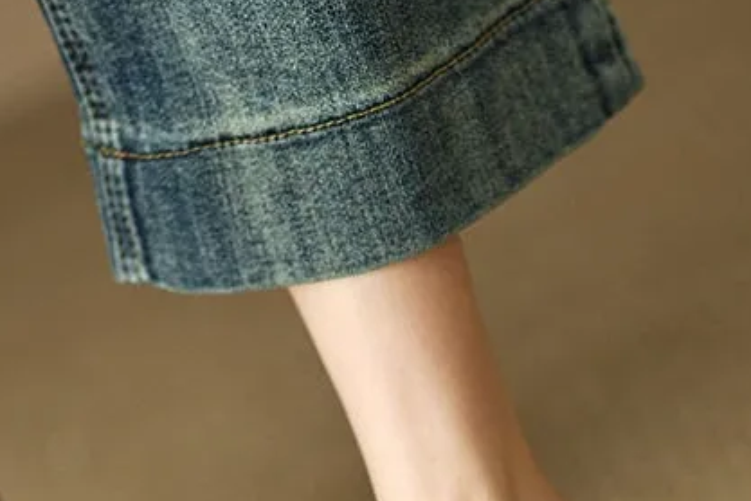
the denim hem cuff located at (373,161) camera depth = 35.2 inches
